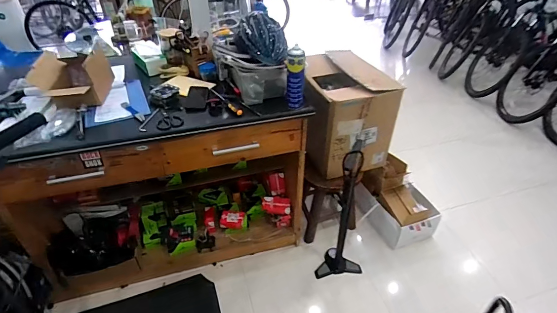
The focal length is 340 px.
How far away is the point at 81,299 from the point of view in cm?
158.0

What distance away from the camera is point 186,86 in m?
1.399

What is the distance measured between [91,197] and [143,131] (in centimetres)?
59.8

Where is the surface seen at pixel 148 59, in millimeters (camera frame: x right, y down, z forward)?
(-595, -444, 1540)

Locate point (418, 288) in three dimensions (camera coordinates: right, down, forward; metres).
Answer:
(0.720, 0.674, 1.725)

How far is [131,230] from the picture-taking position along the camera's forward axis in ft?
5.270

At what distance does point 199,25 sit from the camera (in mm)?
1486

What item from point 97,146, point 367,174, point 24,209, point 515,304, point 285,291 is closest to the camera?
point 97,146

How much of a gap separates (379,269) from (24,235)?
1.629 meters

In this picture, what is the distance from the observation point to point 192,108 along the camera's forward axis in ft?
4.307

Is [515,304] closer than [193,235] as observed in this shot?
No

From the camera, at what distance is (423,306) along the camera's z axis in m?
1.694

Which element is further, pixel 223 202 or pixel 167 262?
pixel 223 202

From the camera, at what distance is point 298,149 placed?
4.730ft

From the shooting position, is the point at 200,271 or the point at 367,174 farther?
the point at 367,174

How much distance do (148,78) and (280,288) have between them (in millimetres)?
1198

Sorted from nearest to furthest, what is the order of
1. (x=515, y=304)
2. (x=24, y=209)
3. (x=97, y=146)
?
(x=97, y=146), (x=24, y=209), (x=515, y=304)

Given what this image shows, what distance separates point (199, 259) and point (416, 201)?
1191 mm

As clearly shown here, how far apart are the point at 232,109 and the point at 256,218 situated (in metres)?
0.740

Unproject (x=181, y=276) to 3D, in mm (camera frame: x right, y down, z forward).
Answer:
(-485, 604, 1690)

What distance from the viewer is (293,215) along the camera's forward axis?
172.1 cm

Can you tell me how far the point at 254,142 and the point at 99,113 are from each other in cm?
60.2

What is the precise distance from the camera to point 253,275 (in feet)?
5.808
